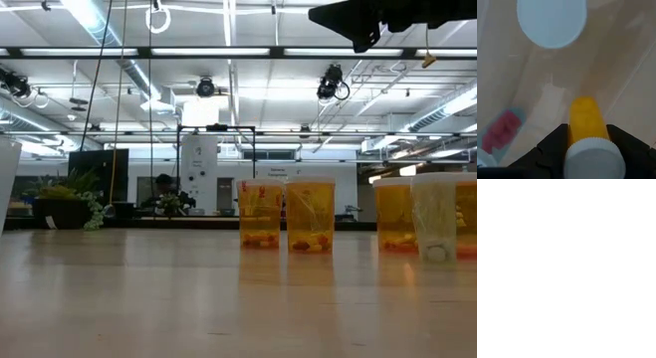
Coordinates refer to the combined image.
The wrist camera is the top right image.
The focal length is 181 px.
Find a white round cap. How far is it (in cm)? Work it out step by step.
Location: (594, 167)
Edges: (564, 166), (625, 166)
Apparent span = 625 - 564 = 61 px
True span ≈ 2.4 cm
Distance = focal length × true span / apparent span = 181 × 2.4 / 61 = 7.1 cm
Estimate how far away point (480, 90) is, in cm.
16.0
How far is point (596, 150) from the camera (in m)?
0.07
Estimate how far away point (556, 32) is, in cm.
7.4
